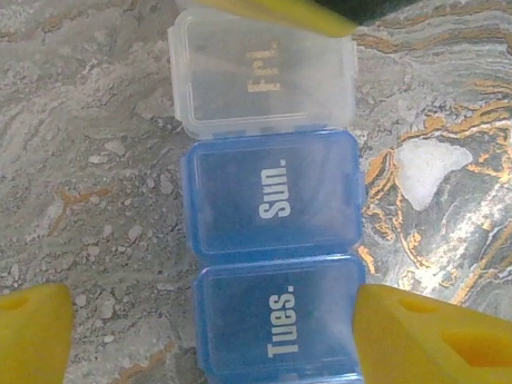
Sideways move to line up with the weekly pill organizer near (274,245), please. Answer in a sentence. Measured sideways from the fingers, the position of the weekly pill organizer near (274,245) is 14 millimetres right.
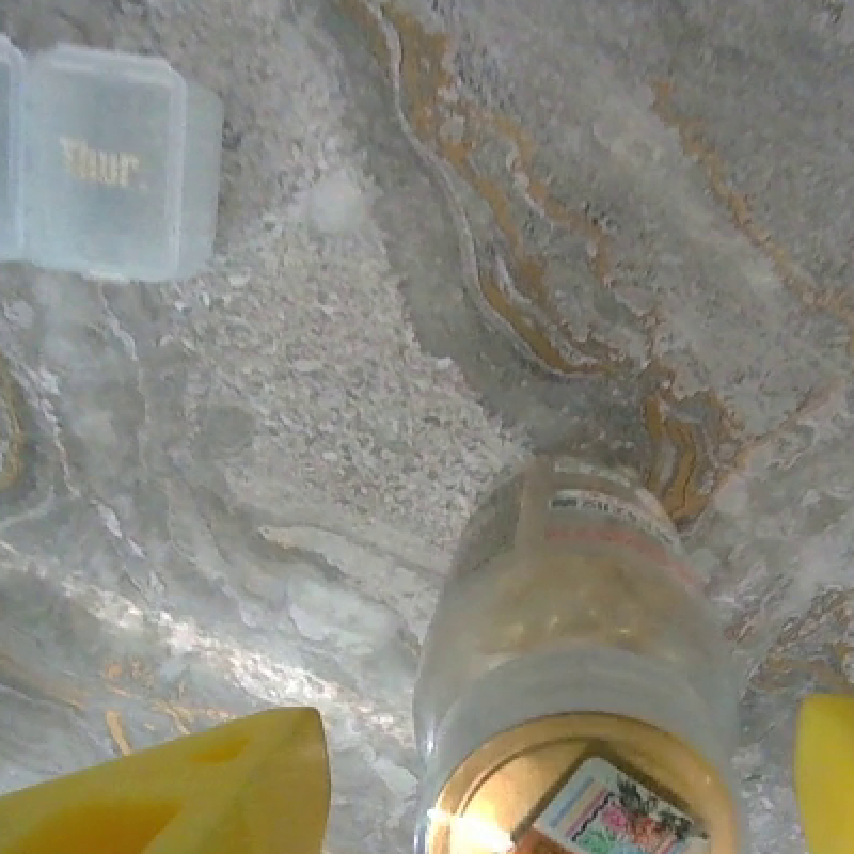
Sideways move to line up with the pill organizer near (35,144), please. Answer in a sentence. Measured sideways from the fingers, the position of the pill organizer near (35,144) is 97 millimetres left.
